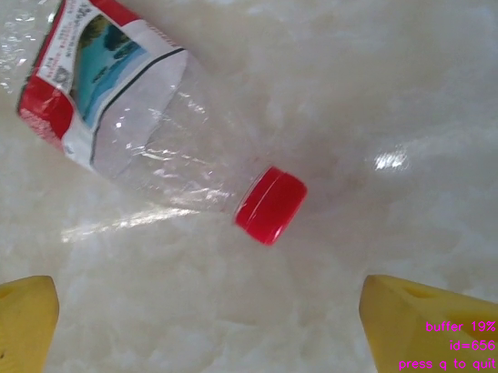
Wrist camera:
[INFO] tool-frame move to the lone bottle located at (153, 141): Left: 2.7 cm, up: 0.2 cm, forward: 9.7 cm.
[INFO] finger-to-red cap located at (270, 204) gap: 6.0 cm.
